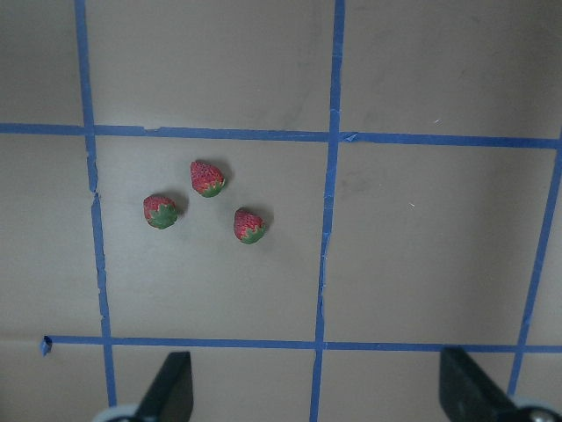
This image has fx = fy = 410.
gripper opening for the strawberry at (207,179) (centimetres) = 3.1
